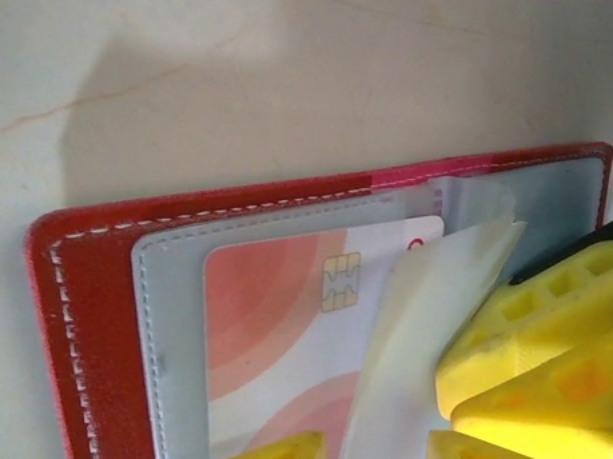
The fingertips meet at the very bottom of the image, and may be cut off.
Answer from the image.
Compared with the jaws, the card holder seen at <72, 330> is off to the left.
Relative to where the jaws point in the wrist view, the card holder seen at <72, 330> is 3.1cm up.
